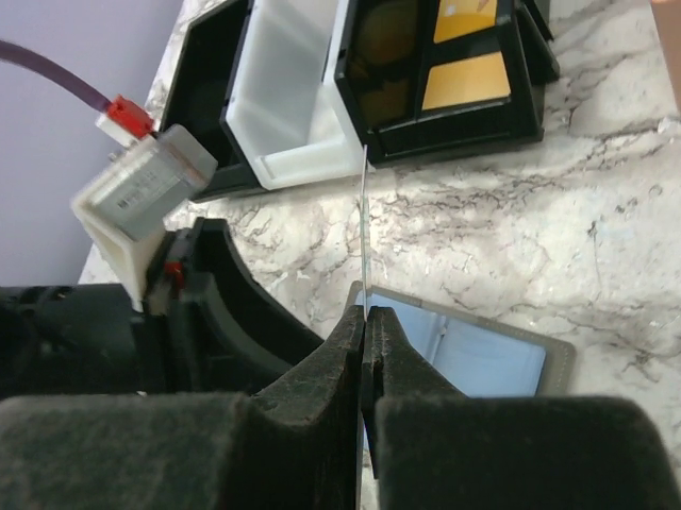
By how much should the gripper move forward to bring its tips level with the gold-yellow credit card near (462, 26)?
Options: 23 in | 11 in | 50 in | 5 in
11 in

State whether the gold-yellow credit card near (462, 26) appears left or right of the gripper.
Options: left | right
right

